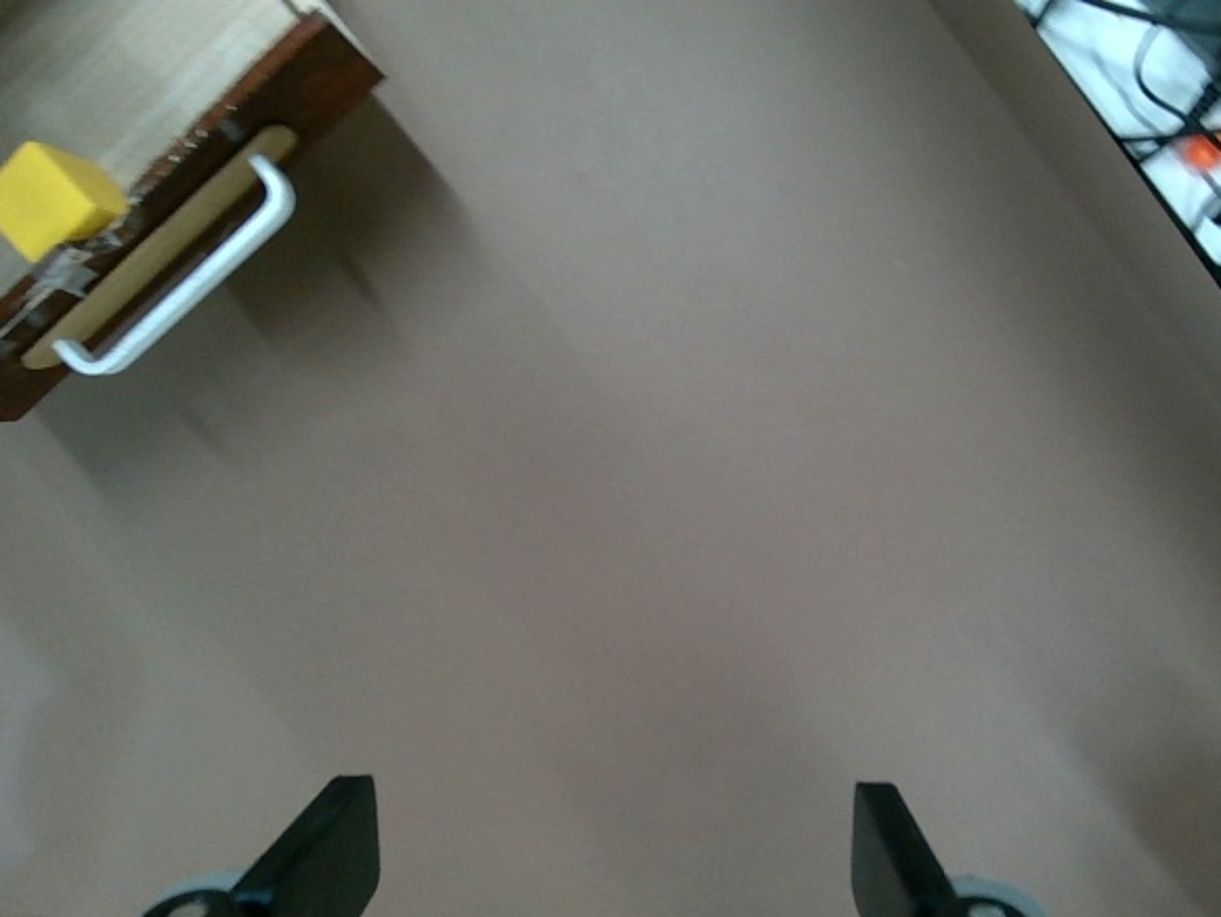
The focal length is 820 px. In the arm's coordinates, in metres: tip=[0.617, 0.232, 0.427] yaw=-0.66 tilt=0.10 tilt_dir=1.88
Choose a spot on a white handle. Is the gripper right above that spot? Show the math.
White handle: pixel (267, 219)
Where the gripper would land: (703, 552)
Offset right in the image ≈ -0.232 m
Offset up in the image ≈ 0.204 m
Image right, in the arm's axes = (cos(yaw), sin(yaw)) = (cos(-0.66), sin(-0.66)) = (0.790, -0.613)
Image up, in the arm's axes = (-sin(yaw), cos(yaw)) = (0.613, 0.790)
Move = offset right · image right + offset up · image up = -0.232 · (0.790, -0.613) + 0.204 · (0.613, 0.790) = (-0.058, 0.303) m
New position = tip + move = (0.617, 0.232) + (-0.058, 0.303) = (0.559, 0.535) m
Distance to move = √((-0.058)² + 0.303²) = 0.309 m
Lined up (within 0.02 m)? 0.309 ≥ 0.02, so no
